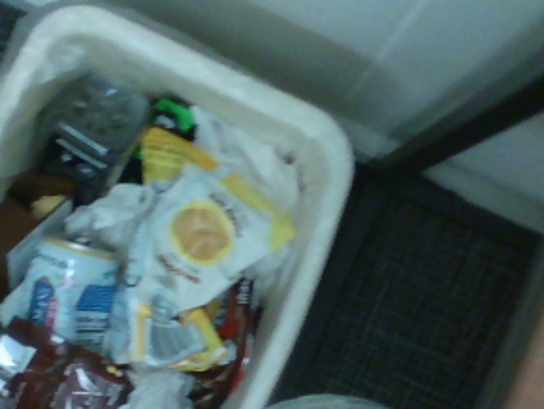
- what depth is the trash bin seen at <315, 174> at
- 73.8 centimeters
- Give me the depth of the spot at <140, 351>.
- 71.4 centimeters
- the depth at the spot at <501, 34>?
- 62.7 centimeters
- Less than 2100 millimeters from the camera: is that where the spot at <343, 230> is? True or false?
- True
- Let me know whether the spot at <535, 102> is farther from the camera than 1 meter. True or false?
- False
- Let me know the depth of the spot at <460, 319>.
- 107.1 centimeters
